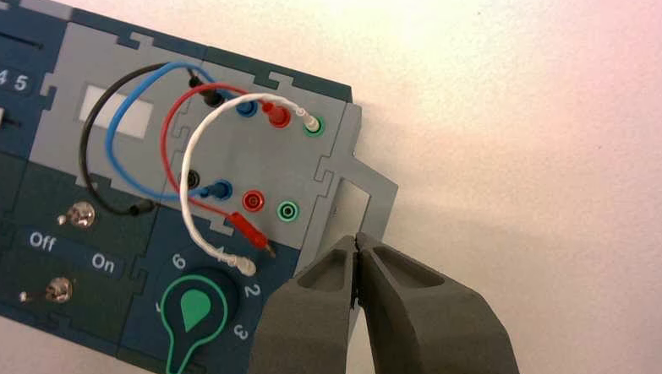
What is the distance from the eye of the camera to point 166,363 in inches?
9.33

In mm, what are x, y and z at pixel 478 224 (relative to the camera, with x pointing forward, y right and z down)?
(290, 119, 31)

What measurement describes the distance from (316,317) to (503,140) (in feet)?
0.879

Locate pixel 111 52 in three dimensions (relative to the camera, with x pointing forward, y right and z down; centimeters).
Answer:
(24.0, -14.8, -9.1)

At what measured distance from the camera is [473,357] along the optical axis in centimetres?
7.0

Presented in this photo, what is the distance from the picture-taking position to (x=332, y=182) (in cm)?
22.9

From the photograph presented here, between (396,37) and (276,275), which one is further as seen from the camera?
(396,37)

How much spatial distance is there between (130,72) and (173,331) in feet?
0.562

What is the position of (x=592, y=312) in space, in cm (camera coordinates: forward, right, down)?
(28.4, 20.8, 10.1)

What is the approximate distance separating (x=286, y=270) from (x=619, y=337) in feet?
0.889

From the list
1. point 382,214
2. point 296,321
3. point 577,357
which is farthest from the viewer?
point 577,357

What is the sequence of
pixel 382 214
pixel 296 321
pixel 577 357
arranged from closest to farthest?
pixel 296 321
pixel 382 214
pixel 577 357

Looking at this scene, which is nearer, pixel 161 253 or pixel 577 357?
pixel 161 253

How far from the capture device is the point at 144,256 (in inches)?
9.38

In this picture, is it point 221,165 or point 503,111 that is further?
point 503,111

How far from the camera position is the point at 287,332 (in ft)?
0.234

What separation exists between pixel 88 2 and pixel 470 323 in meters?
0.395

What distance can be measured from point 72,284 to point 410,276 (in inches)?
9.80

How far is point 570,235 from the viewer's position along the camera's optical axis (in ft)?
0.939

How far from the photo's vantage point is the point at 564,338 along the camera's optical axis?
0.935 ft

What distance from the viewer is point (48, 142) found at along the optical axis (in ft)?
0.801

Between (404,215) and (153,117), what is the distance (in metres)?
0.201

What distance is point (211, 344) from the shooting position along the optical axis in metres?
0.235
